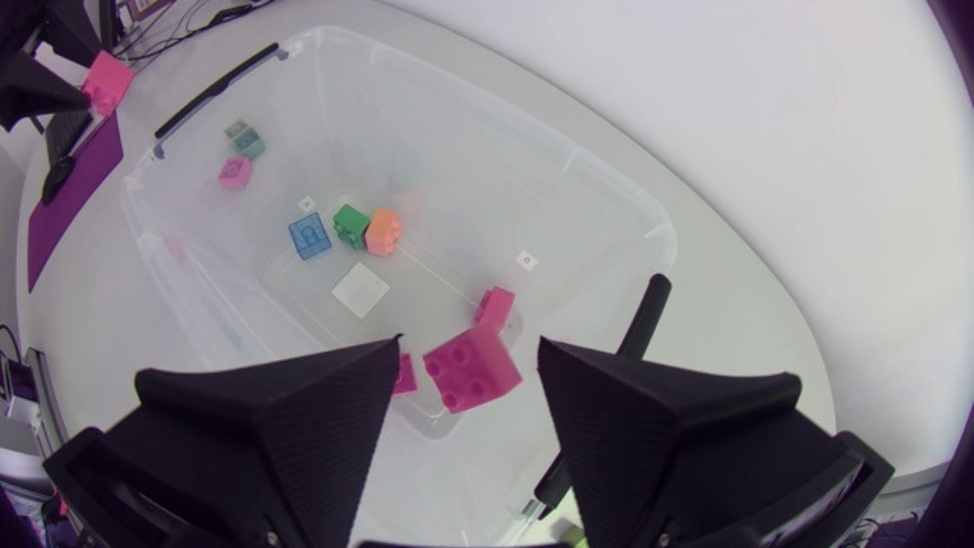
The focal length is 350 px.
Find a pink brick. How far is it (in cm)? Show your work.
Pixel: (472, 370)
Edges: (437, 387), (506, 351)
Size in the image = sqrt((506 - 437)^2 + (387 - 351)^2) = 78 px
Real size ≈ 3.7 cm
Depth = focal length * real size / size in the image = 350 * 3.7 / 78 = 16.6 cm
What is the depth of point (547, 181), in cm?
18.8
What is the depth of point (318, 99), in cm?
24.0
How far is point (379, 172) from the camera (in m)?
0.281
